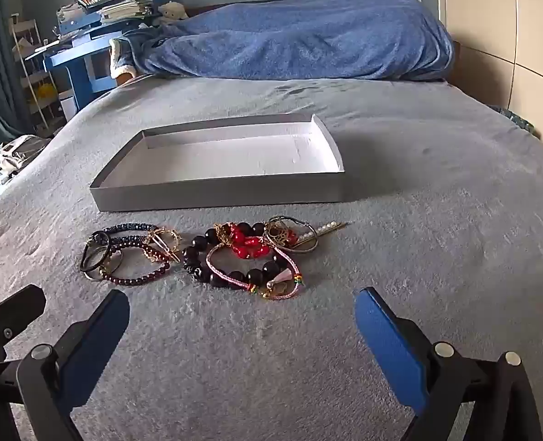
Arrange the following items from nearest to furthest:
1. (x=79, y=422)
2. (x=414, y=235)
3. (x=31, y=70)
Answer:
1. (x=79, y=422)
2. (x=414, y=235)
3. (x=31, y=70)

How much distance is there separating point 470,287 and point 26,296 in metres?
0.32

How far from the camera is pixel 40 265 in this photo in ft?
0.76

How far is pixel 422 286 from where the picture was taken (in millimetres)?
207

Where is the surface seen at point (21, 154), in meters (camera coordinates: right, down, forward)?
(-1.390, -0.370, 1.084)

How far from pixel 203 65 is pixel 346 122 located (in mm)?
717

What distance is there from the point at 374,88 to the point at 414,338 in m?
0.84

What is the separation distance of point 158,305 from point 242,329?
0.232 ft

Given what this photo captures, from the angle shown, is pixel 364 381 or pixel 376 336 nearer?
pixel 376 336

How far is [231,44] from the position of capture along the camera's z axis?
0.93m

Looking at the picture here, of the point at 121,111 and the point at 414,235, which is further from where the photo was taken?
the point at 121,111

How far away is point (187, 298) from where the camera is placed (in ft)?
0.68

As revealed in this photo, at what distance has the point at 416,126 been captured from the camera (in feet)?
1.62

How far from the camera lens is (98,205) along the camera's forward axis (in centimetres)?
29.6

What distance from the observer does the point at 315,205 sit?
0.988 ft

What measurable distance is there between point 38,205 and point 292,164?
1.276 feet

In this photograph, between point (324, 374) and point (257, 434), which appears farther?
point (324, 374)

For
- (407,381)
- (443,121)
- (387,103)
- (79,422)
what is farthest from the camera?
(387,103)

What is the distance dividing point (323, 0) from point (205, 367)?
4.673ft

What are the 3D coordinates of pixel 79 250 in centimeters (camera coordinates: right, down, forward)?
(-20.6, 3.4, 25.3)

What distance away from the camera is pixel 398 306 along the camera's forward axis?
194 millimetres

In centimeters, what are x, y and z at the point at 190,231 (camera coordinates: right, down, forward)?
(-8.1, 1.1, 27.5)

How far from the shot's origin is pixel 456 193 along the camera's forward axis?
1.012 feet
